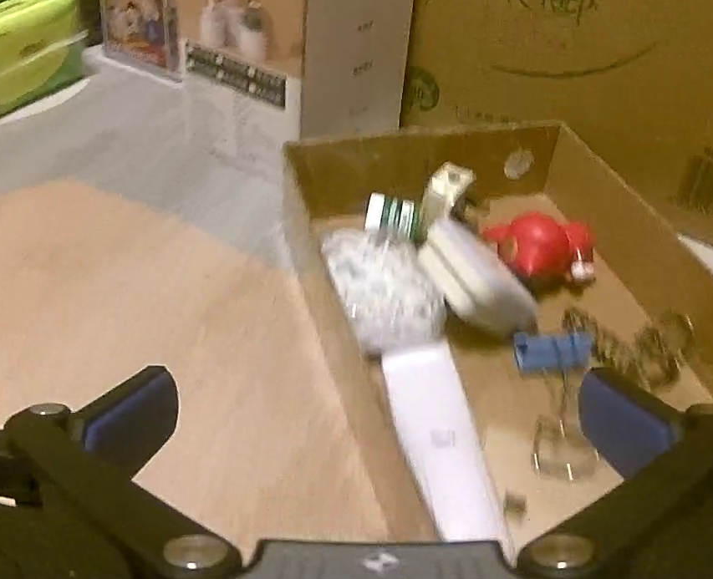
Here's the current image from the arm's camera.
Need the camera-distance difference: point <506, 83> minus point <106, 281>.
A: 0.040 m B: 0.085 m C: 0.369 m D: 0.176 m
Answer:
B
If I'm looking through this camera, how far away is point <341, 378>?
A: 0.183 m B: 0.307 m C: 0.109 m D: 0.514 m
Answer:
B
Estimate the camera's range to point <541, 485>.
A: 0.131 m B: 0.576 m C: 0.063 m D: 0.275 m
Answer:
D
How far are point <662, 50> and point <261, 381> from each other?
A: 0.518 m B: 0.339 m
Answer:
B
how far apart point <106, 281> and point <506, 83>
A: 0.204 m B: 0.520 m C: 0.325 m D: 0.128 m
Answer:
C
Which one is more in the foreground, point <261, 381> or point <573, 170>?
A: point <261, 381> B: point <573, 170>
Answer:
A
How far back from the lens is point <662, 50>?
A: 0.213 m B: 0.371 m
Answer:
B
